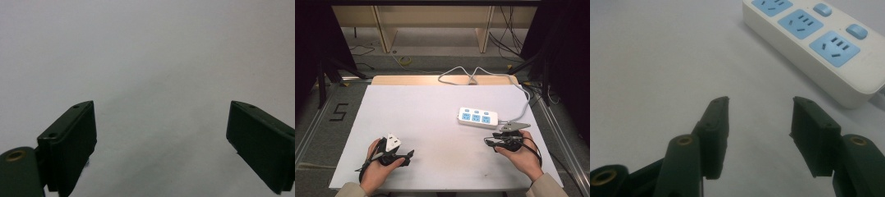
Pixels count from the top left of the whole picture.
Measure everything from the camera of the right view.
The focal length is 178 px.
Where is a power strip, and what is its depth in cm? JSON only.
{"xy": [834, 53], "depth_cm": 15.7}
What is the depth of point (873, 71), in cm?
14.6
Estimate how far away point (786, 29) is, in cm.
17.3
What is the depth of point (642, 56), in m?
0.201
